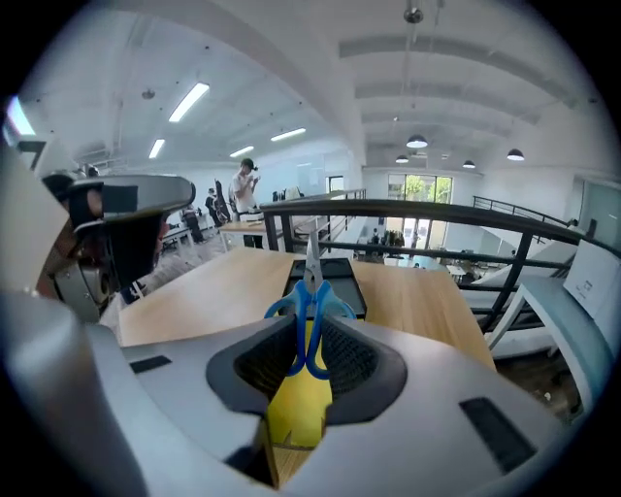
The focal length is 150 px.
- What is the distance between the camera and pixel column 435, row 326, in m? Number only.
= 0.292
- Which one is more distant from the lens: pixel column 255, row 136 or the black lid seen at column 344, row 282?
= pixel column 255, row 136
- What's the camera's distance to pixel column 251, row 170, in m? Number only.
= 1.971
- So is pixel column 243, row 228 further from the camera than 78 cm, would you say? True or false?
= True.
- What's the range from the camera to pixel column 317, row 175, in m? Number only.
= 5.189
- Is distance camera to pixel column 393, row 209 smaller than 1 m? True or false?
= True.
